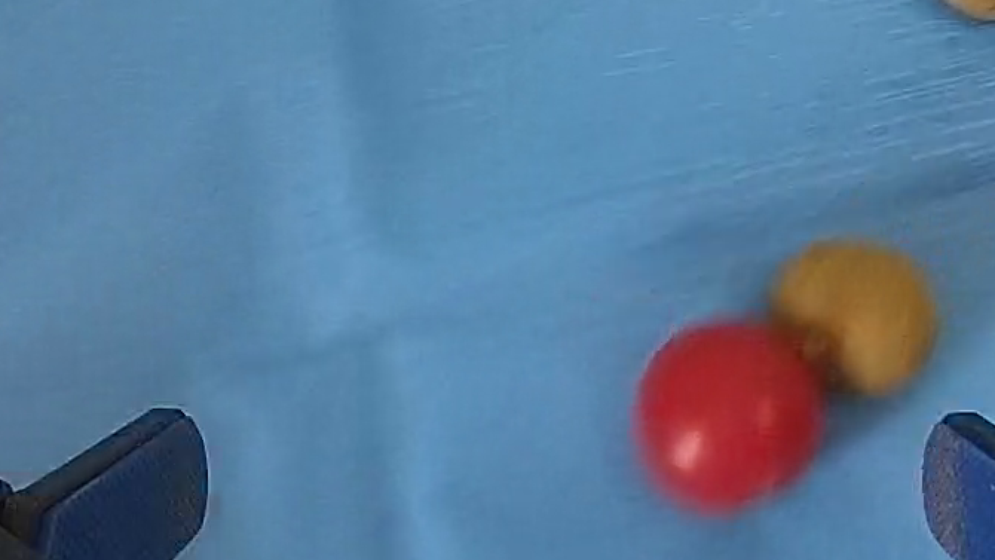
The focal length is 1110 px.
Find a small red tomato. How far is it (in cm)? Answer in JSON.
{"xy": [731, 406], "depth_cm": 16.7}
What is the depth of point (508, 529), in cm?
18.0
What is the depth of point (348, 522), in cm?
18.2
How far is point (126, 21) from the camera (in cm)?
24.0
